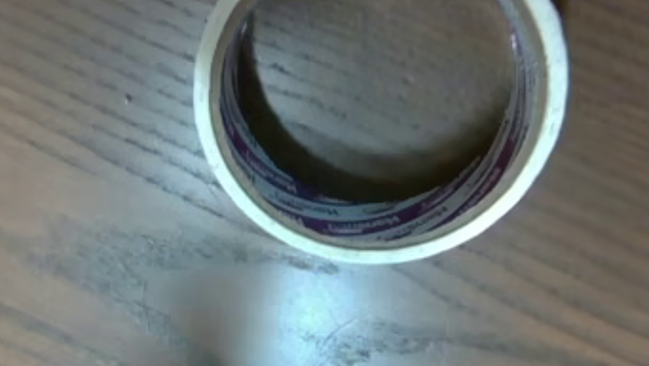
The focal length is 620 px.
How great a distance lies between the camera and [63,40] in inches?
6.98

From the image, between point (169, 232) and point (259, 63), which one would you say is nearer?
point (259, 63)

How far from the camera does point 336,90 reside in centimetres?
17.9

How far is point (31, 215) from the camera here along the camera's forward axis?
0.203 metres

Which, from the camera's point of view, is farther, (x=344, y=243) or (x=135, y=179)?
(x=135, y=179)

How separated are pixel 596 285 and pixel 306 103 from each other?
0.107 meters

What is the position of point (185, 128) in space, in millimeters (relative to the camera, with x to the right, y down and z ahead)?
(-43, -17, 187)

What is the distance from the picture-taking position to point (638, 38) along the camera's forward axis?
170mm

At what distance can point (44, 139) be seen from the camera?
0.191 meters

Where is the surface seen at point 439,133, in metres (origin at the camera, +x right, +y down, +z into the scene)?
(0.032, -0.014, 0.183)

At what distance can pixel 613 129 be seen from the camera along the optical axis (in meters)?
0.180

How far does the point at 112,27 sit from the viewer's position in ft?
0.574

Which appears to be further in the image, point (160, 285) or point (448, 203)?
point (160, 285)

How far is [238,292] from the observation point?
211 mm

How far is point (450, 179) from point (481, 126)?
0.018 m

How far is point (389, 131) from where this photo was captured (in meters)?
0.184

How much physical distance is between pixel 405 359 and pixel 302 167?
0.264 feet

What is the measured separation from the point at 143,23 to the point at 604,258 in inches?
6.07

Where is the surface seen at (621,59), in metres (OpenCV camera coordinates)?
(0.076, -0.032, 0.172)

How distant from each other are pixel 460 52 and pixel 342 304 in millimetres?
90

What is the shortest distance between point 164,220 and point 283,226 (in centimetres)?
5.1
